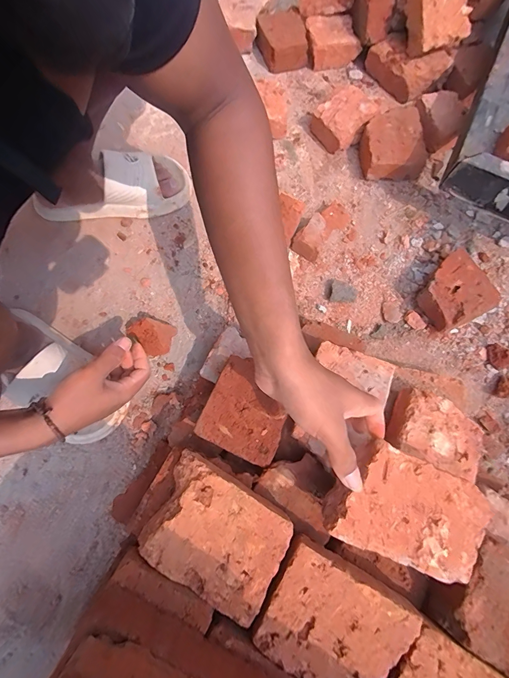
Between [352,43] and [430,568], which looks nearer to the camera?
[430,568]

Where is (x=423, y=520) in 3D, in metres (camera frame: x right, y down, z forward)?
(0.167, 0.180, 0.327)

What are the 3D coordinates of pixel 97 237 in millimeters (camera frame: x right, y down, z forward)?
(-279, -181, 585)

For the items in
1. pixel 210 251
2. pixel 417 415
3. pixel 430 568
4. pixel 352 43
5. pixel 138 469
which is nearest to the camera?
pixel 430 568

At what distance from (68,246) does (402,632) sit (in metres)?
0.695

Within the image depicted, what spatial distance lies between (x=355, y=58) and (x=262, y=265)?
2.251ft

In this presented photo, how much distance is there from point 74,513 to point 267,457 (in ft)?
0.977

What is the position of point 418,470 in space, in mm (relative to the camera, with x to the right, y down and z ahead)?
(164, 132, 329)

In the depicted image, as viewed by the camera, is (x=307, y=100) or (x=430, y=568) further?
(x=307, y=100)

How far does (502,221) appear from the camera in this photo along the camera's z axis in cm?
61.7

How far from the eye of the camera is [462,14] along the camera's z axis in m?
0.585

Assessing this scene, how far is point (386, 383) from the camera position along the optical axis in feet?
1.410

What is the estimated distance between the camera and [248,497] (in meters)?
0.347

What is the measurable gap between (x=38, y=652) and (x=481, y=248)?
0.904 metres

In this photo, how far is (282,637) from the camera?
0.314m

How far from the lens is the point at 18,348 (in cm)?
43.9

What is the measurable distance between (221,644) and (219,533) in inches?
3.59

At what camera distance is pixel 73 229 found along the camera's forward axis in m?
0.587

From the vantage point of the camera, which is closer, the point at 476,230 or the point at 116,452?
the point at 116,452

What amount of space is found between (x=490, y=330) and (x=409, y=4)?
595mm

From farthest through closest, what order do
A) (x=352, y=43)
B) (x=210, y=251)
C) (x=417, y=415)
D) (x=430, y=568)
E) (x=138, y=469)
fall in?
(x=352, y=43) → (x=210, y=251) → (x=138, y=469) → (x=417, y=415) → (x=430, y=568)

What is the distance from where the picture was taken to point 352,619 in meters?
0.316

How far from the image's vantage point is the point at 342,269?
0.587 m
